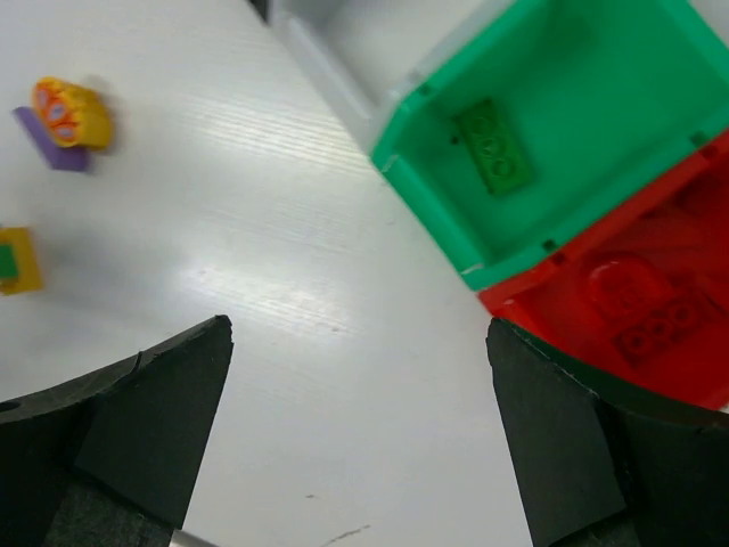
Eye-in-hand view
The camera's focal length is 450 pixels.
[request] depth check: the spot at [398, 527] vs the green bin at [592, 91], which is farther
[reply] The spot at [398, 527] is the farther one.
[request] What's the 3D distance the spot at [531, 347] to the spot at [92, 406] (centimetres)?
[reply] approx 9.5 centimetres
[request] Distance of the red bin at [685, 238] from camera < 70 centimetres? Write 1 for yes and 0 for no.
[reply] 1
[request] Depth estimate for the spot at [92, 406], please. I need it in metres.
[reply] Roughly 0.078 metres from the viewpoint.
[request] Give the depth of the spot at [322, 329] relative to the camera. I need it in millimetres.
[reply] The depth is 375 millimetres.
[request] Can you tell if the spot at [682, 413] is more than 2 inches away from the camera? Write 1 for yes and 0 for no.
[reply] 1
